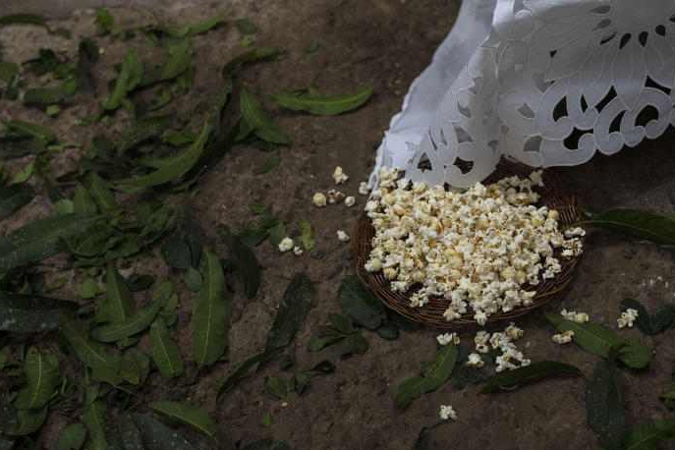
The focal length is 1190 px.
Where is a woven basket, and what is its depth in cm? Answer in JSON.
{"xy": [441, 305], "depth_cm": 148.4}
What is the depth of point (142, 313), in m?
1.55
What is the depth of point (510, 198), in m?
1.54
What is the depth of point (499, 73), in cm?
141.1
